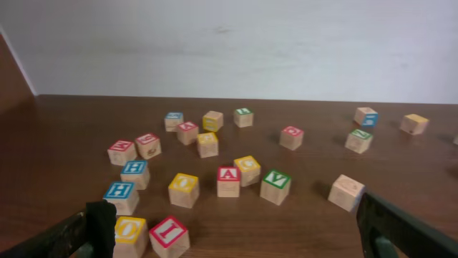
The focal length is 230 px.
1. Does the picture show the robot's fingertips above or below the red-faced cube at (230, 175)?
In the picture, the robot's fingertips are below the red-faced cube at (230, 175).
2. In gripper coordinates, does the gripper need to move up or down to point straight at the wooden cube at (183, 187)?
Move the gripper down.
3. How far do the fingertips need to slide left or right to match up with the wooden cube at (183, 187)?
Probably 5.9 cm left.
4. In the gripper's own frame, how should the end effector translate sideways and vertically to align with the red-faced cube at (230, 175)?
You'd move 0.1 cm right and 12.6 cm down.
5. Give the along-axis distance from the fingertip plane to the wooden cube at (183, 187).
16.6 cm forward.
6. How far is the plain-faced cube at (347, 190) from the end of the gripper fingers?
Distance is 26.0 cm.
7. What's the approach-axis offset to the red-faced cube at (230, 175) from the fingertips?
About 18.9 cm.
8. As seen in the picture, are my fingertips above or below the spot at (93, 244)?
In the picture, the fingertips are above the spot at (93, 244).
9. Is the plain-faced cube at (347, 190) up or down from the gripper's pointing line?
Move the gripper down.
